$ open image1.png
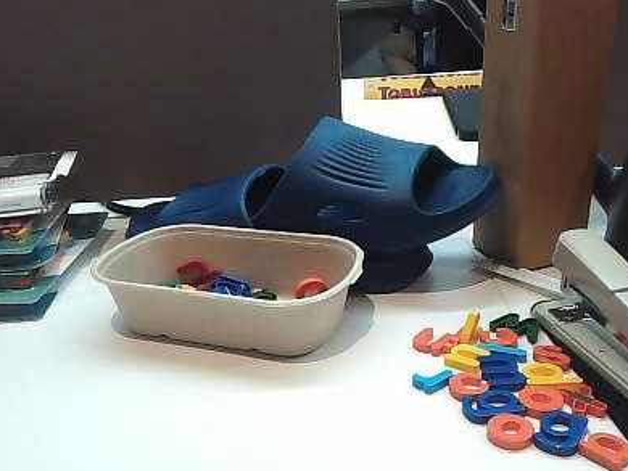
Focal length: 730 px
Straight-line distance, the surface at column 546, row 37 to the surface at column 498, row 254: 0.17 m.
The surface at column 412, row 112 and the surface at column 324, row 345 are 0.71 m apart.
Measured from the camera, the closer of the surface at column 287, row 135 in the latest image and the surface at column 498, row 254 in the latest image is the surface at column 498, row 254 in the latest image.
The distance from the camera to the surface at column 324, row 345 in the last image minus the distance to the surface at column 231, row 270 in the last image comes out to -0.08 m.
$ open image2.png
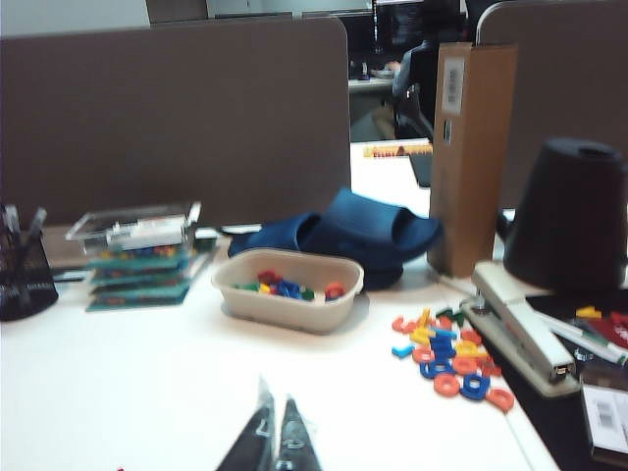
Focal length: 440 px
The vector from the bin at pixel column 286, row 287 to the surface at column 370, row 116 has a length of 3.20 m.
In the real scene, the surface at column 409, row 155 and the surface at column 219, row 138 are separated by 0.64 m, point to point.
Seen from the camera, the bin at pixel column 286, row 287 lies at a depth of 0.59 m.
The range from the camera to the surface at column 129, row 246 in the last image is 0.65 m.
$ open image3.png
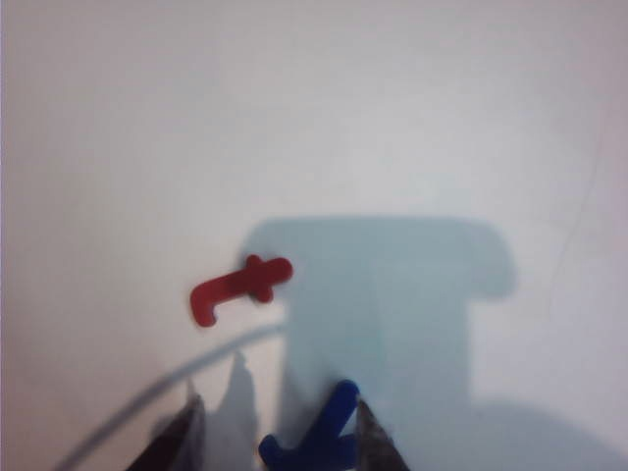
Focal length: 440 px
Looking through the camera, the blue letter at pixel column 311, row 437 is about 0.13 m away.
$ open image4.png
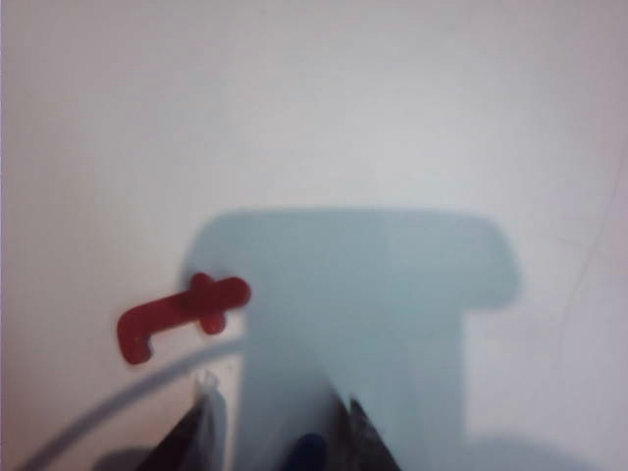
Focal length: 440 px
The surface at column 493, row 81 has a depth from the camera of 0.12 m.
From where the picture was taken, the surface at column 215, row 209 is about 0.11 m away.
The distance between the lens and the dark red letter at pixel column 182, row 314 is 0.10 m.
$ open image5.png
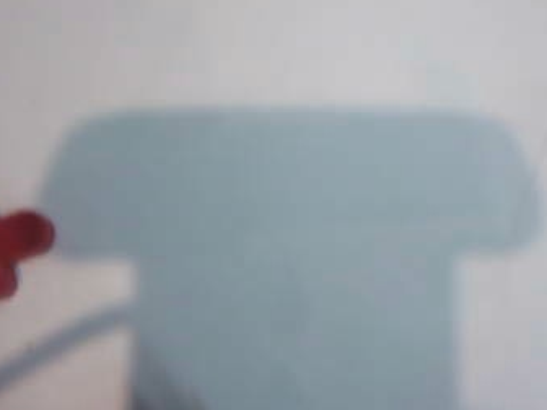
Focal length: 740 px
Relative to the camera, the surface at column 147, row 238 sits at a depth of 0.12 m.
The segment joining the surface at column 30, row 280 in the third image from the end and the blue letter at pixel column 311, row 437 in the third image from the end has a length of 0.10 m.
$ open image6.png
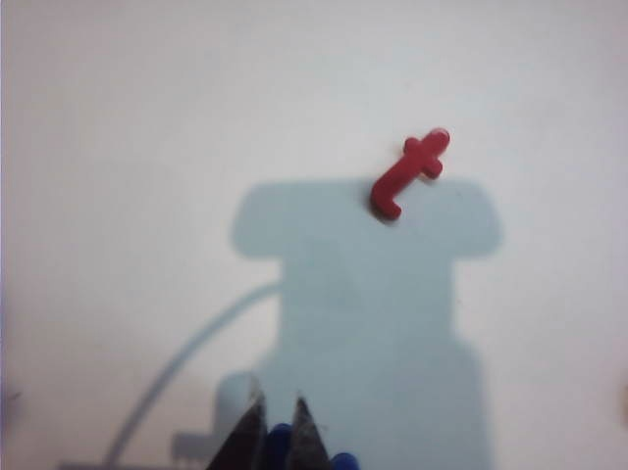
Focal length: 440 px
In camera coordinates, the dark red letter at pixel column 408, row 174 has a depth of 0.14 m.
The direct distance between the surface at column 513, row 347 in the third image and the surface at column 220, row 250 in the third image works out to 0.09 m.
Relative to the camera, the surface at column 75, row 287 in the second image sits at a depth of 0.67 m.
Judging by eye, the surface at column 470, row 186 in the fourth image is 0.12 m from the camera.
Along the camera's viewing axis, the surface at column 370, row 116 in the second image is 3.59 m out.
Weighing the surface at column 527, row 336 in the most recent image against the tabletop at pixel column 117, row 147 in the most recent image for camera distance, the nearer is the surface at column 527, row 336 in the most recent image.
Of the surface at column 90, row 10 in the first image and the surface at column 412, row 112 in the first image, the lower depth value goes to the surface at column 90, row 10 in the first image.
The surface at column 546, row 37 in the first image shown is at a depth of 0.52 m.
